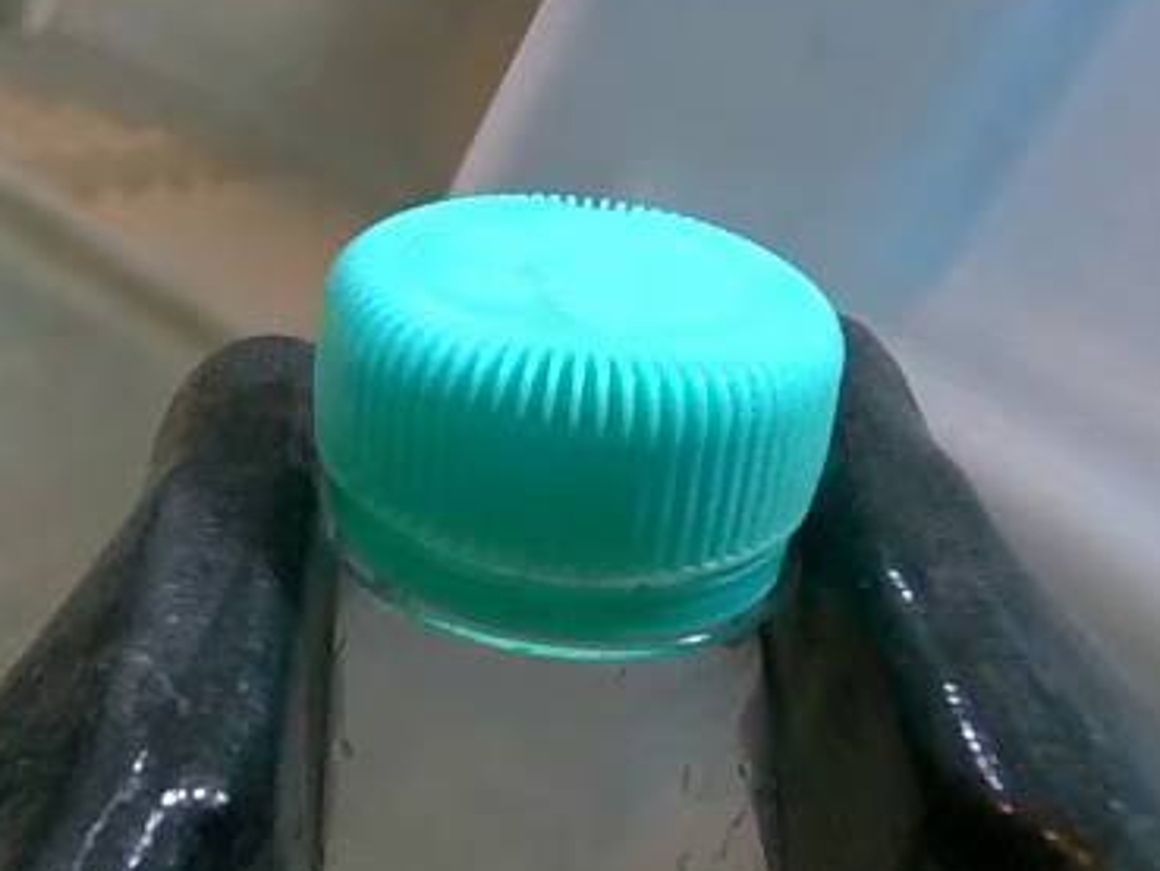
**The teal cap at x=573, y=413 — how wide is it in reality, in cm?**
roughly 2.9 cm

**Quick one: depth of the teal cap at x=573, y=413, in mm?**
roughly 63 mm

